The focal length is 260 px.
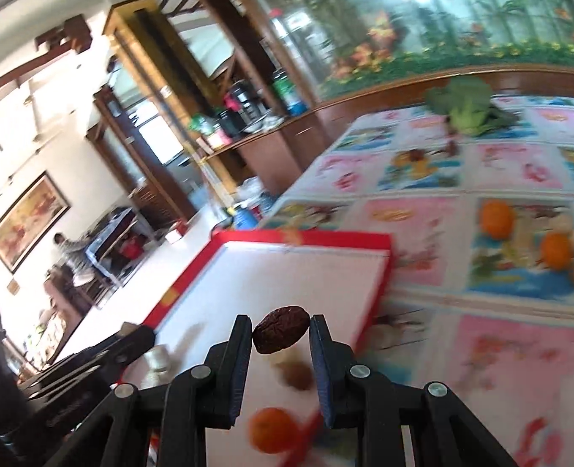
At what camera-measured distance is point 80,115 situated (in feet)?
10.230

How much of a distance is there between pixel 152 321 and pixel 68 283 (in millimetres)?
4331

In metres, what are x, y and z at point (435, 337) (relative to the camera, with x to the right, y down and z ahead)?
(0.108, 0.073, 0.155)

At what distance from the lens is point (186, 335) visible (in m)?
0.274

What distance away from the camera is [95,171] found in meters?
3.904

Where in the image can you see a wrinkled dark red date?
(280, 334)

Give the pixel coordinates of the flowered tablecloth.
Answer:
[515,349]

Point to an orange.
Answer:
(273, 429)

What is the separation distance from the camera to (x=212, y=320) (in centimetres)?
27.5

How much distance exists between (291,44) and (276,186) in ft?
3.221

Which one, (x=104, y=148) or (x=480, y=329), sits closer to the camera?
(x=480, y=329)

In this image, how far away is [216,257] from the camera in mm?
378

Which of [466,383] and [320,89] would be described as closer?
[466,383]

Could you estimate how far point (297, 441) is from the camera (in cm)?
11.6

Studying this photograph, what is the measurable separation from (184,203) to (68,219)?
2.501 m

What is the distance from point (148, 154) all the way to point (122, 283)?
73.48 inches

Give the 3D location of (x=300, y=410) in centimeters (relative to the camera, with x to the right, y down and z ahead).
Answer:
(1.1, 12.5, 15.4)

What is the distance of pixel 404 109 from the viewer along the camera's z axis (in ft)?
1.839

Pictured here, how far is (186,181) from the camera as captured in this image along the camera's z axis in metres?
4.561

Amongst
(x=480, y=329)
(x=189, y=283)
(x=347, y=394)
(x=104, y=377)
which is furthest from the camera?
(x=189, y=283)
